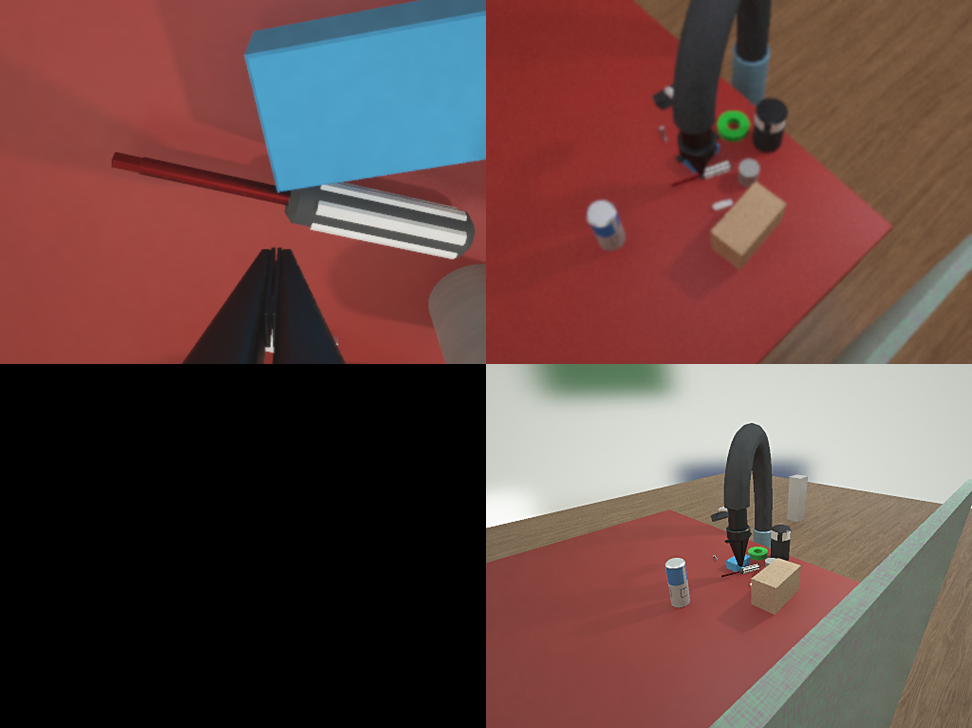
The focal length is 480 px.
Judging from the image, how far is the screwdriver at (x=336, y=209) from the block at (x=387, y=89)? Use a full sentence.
Measured point to point, the screwdriver at (x=336, y=209) and the block at (x=387, y=89) are 5.2 cm apart.
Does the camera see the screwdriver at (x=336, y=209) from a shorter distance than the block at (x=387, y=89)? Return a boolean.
false
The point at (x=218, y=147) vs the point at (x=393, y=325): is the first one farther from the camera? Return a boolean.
false
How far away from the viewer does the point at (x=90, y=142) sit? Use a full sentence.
The point at (x=90, y=142) is at a depth of 18.9 cm.
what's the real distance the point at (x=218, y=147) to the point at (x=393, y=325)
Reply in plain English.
Straight-line distance, the point at (x=218, y=147) to the point at (x=393, y=325): 11.9 cm.
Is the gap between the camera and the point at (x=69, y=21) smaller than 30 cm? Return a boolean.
true
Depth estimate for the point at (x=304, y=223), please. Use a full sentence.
From the lens, the point at (x=304, y=223) is about 17.6 cm away.
